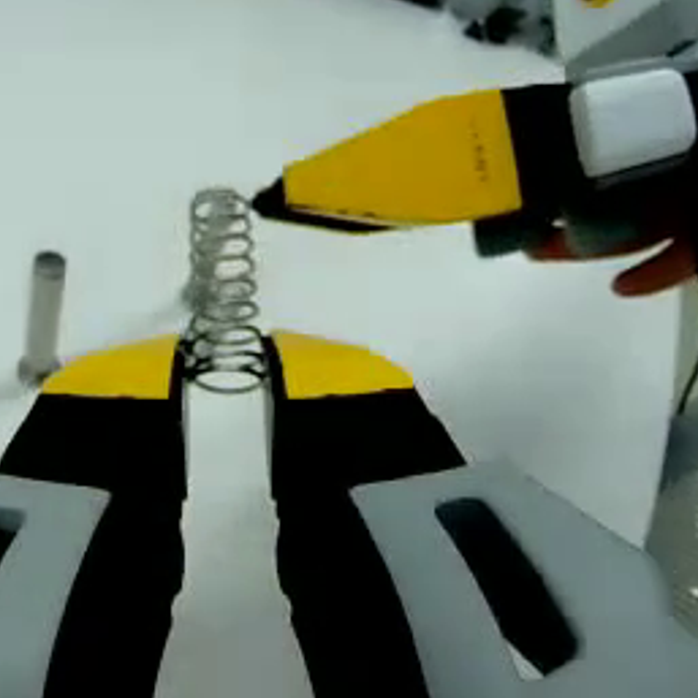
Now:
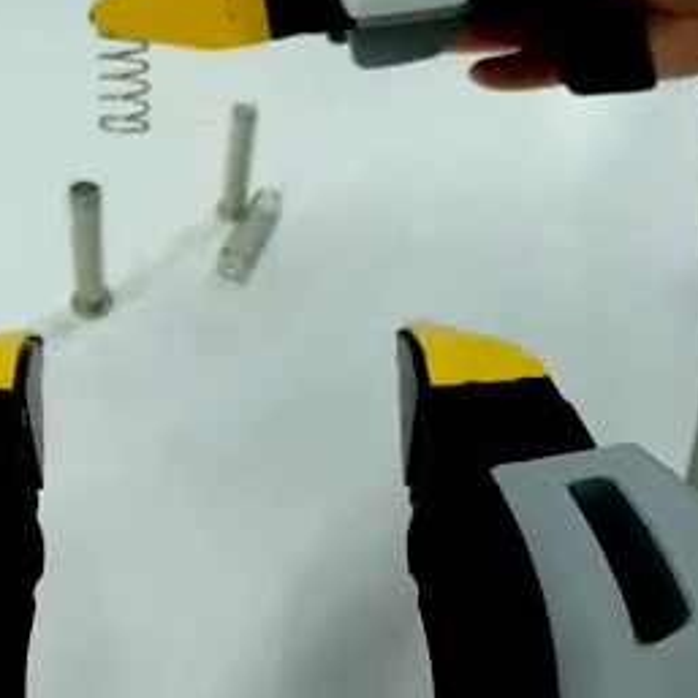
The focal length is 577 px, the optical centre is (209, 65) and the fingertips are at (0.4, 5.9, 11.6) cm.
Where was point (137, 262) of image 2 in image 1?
[87, 338]
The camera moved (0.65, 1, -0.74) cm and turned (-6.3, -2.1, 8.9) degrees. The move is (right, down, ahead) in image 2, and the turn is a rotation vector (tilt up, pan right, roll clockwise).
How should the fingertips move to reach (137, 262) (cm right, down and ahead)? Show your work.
Match in image 1: (87, 338)
Lens distortion: too large to triangulate
Depth: about 24.0 cm
Right of the camera: about -3.2 cm
Down from the camera: about 8.6 cm
From the fingertips = (right, down, depth) - fingertips = (-3.2, 8.6, 24.0) - (0.4, 5.9, 11.6) = (-3.6, 2.7, 12.4) cm
Between the fingers? no
